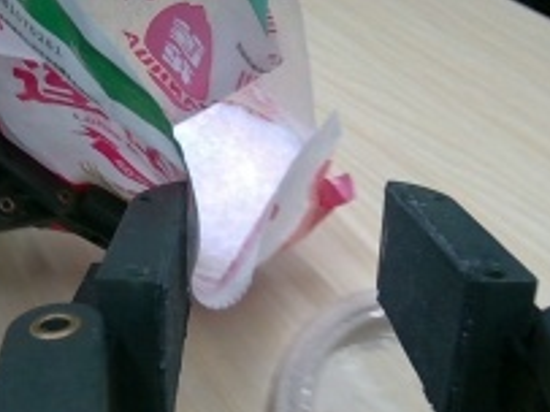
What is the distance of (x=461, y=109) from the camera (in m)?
0.41

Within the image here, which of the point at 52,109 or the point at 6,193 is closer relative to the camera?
the point at 52,109

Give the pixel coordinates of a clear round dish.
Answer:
[353,407]

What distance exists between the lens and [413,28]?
49.8 cm

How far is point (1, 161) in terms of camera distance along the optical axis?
18.2 cm

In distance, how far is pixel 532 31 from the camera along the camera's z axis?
52.3 centimetres

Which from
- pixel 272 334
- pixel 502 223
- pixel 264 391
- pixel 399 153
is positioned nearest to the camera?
pixel 264 391

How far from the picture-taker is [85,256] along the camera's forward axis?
27.9 cm

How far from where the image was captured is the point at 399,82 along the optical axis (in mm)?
430

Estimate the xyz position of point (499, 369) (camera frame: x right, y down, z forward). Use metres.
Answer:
(0.028, 0.021, 0.077)

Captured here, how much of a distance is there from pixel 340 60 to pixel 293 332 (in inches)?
9.71

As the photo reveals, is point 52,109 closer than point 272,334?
Yes

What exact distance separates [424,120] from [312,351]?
0.28 m

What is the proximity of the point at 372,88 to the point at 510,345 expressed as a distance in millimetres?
362

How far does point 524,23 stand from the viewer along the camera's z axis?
533mm

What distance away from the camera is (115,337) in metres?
0.07

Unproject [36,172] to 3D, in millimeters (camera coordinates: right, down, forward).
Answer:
(-79, -11, 189)

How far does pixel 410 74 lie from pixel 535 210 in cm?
14.5

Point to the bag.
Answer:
(69, 17)
